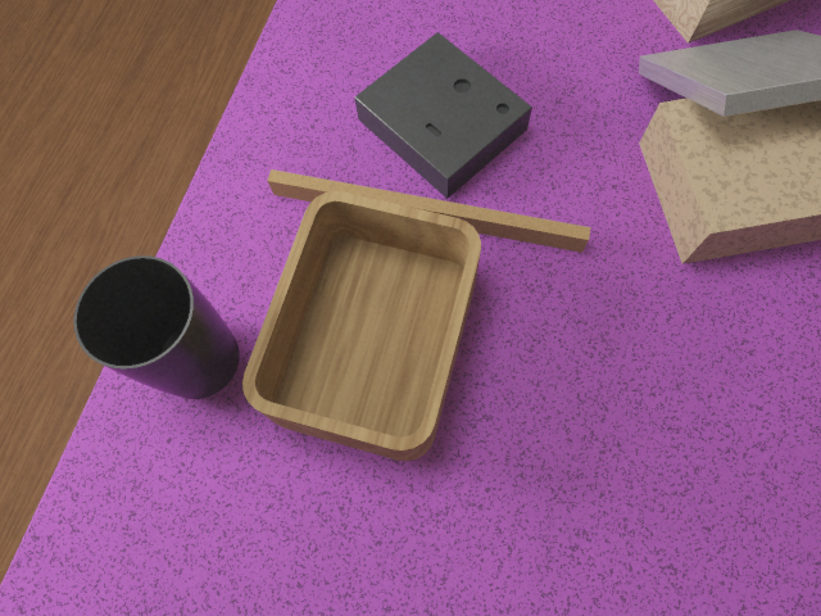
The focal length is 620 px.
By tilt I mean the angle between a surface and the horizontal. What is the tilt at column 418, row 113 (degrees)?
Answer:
Around 0°
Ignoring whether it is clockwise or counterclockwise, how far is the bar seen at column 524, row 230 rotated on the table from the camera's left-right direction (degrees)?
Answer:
Around 13°
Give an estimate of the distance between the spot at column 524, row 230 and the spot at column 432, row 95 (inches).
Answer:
Around 4 inches
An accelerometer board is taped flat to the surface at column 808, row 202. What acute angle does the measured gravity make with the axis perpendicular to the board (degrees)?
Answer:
Around 0°
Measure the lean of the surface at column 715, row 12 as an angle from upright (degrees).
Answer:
Around 0°
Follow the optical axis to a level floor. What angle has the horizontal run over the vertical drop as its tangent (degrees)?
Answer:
Around 20°
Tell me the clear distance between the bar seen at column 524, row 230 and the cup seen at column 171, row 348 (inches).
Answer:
Around 3 inches
